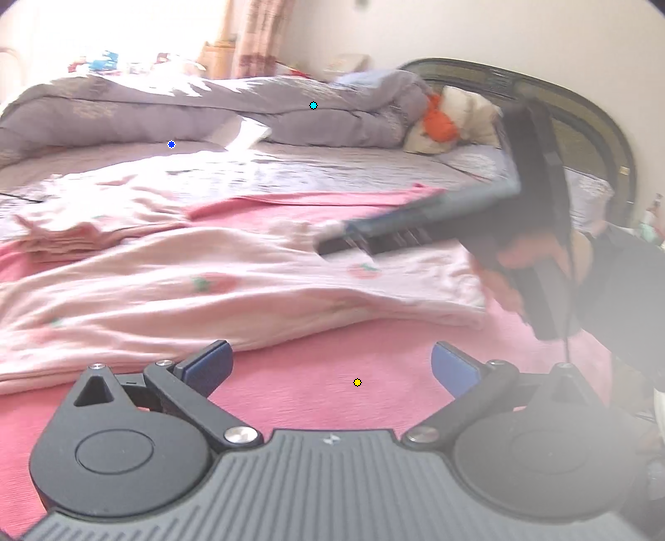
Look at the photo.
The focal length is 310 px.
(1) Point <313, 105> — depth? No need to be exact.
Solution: 95 cm, roughly.
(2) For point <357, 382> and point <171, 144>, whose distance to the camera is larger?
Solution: That would be point <171, 144>.
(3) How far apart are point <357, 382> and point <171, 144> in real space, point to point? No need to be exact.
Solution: About 82 cm.
